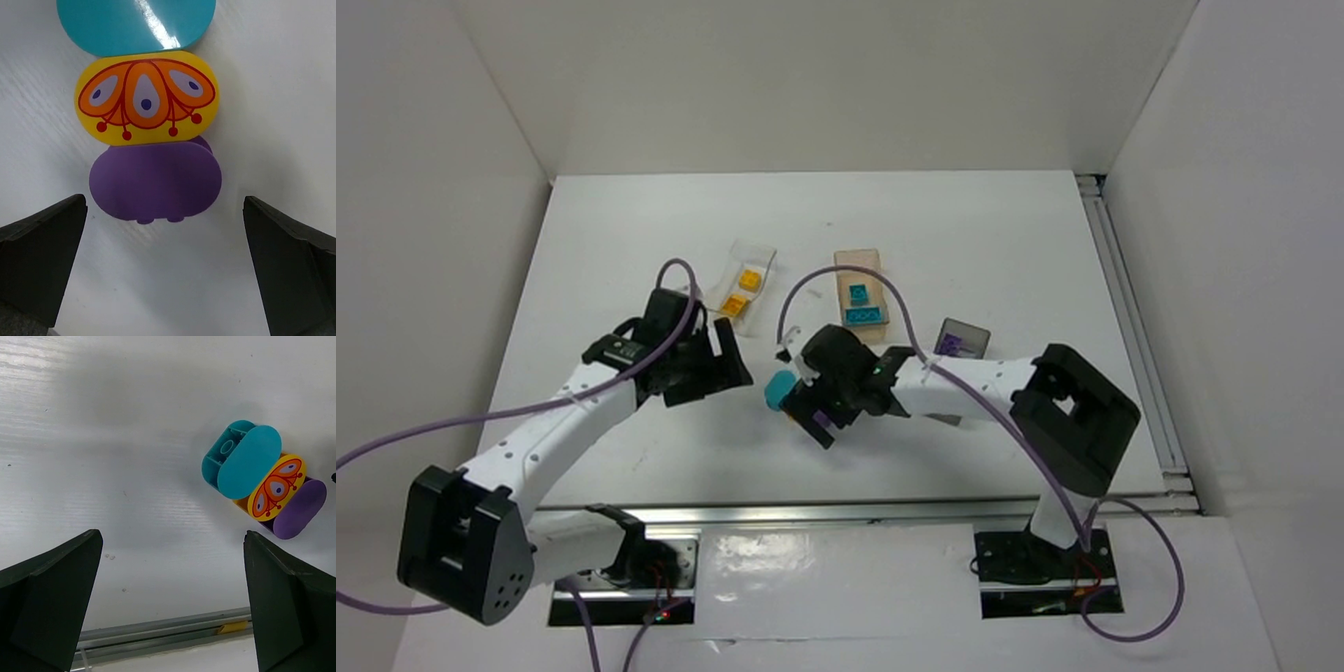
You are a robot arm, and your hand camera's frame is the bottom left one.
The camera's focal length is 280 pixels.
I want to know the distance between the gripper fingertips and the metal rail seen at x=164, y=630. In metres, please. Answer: roughly 0.190m
